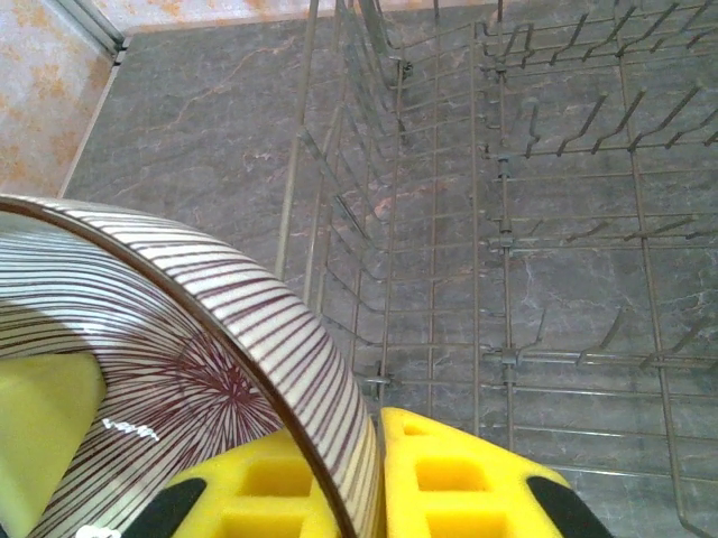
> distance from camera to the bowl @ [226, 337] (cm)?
That's 5.4 cm.
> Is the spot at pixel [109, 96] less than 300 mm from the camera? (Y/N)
N
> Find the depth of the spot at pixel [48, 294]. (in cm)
Roughly 10.5 cm.
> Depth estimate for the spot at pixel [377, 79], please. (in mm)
I'd estimate 514 mm.
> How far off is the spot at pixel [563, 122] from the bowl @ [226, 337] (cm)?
roughly 47.3 cm
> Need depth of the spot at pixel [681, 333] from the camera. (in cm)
35.5 cm or so.
